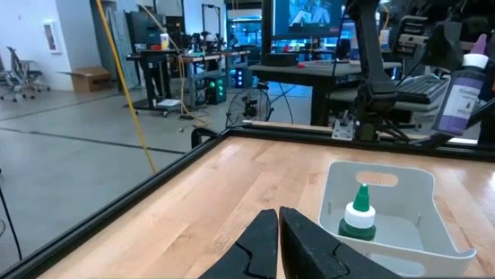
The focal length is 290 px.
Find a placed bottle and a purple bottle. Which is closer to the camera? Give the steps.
Placed bottle: pixel (357, 227), depth ~ 28.0 cm
Purple bottle: pixel (466, 82), depth ~ 34.0 cm
Comparison: 28.0 < 34.0
Closer to the camera: placed bottle
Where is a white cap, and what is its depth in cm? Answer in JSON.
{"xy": [474, 59], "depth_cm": 33.6}
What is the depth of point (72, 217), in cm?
184.2
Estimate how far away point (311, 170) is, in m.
0.611
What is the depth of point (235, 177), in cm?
58.0
